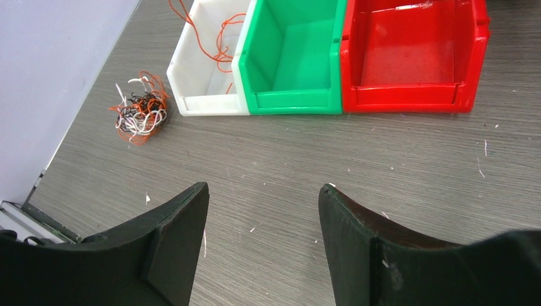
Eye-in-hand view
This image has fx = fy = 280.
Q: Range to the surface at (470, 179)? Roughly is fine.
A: 26 centimeters.
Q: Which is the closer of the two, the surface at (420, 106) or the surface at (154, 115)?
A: The surface at (420, 106) is closest.
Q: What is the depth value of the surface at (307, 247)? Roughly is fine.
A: About 30 centimeters.
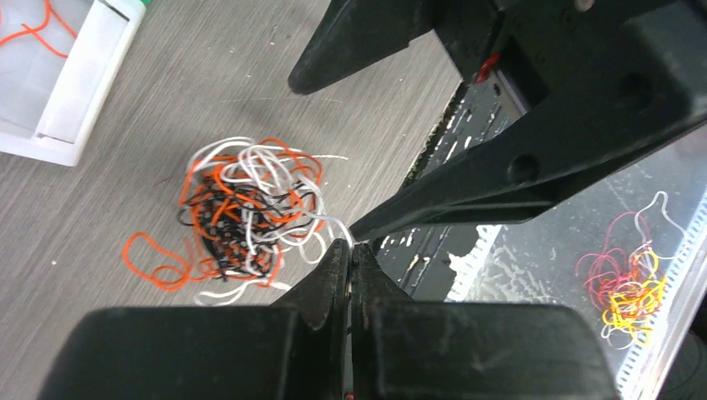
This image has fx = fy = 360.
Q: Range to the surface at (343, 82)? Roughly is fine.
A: 33 centimeters.
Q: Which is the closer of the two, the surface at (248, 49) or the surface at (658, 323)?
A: The surface at (248, 49) is closest.
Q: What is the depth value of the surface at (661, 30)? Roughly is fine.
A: About 7 centimeters.
